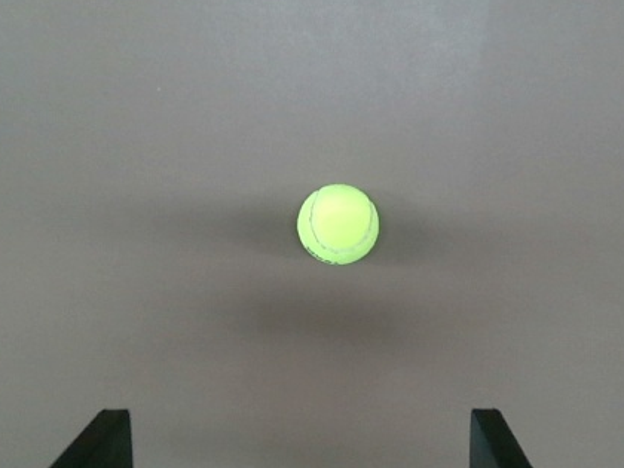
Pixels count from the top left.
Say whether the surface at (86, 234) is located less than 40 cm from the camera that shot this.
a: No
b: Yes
a

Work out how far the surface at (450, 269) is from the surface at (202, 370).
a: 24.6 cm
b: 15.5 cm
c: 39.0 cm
a

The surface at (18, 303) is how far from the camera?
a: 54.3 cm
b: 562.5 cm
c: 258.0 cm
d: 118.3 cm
a

